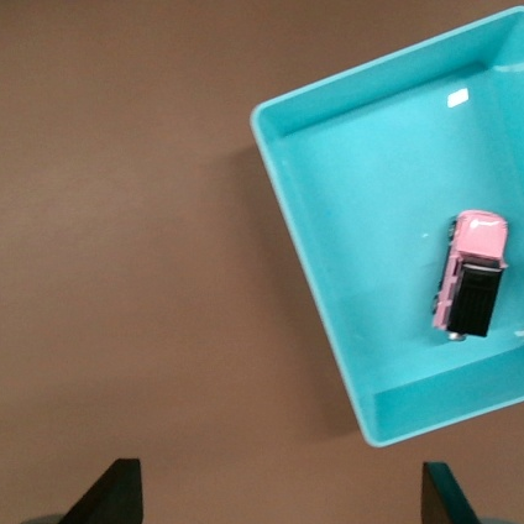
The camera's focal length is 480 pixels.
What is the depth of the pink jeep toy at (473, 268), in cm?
47.6
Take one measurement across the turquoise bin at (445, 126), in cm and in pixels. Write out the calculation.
Actual size ~ 30.5 cm
Edges: (389, 56), (505, 405)
Size in the image = sqrt((505 - 389)**2 + (405 - 56)**2) = 368 px
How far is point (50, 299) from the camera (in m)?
0.53
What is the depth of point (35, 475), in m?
0.56
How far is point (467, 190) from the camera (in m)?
0.49
